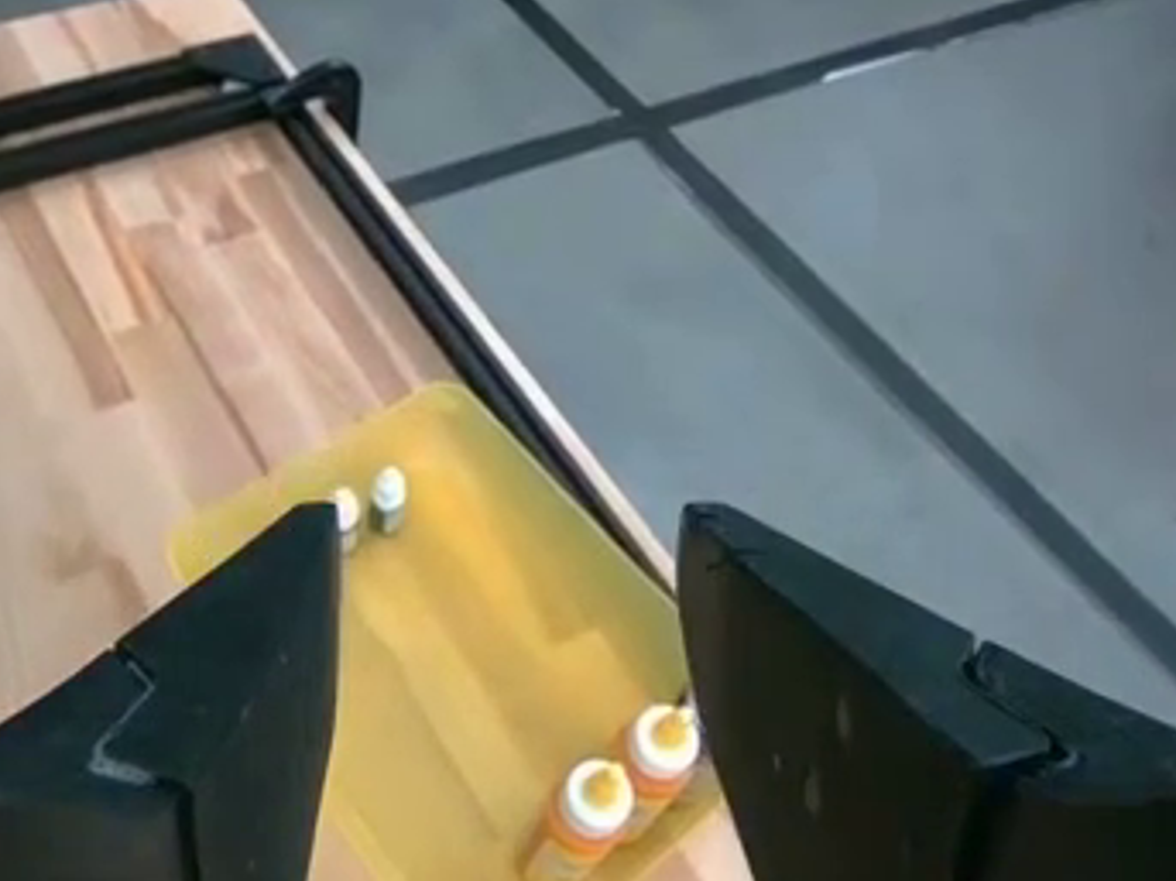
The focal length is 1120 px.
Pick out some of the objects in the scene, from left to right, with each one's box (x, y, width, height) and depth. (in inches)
- small white bottle: [370, 466, 38, 69], 23.4 in
- orange bottle: [617, 706, 86, 134], 18.0 in

